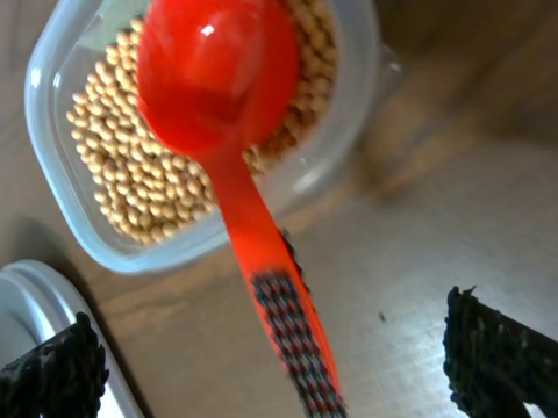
[INFO] viewer distance to the point at <388, 397>: 197 mm
[INFO] viewer distance to the point at <400, 375>: 191 mm
[INFO] viewer distance to the point at <464, 245>: 166 mm
[INFO] viewer distance to the point at <499, 184>: 155 mm
[INFO] viewer distance to the point at <355, 367>: 203 mm
